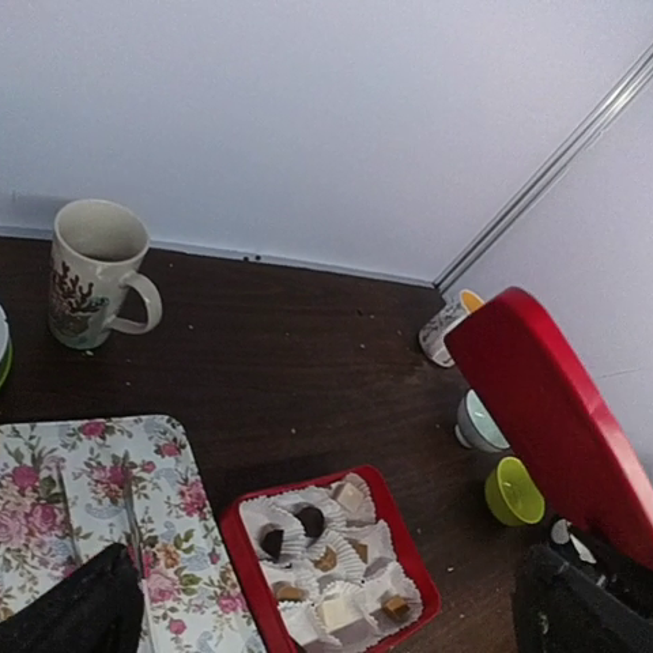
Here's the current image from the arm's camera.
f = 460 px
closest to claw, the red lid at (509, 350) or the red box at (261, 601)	the red lid
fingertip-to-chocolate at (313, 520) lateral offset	left by 1.2 cm
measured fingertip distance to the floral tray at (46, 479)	35.3 cm
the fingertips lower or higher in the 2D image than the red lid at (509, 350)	lower
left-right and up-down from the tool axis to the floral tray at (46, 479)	left by 24.4 cm, down by 16.7 cm
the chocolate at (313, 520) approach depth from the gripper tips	26.7 cm
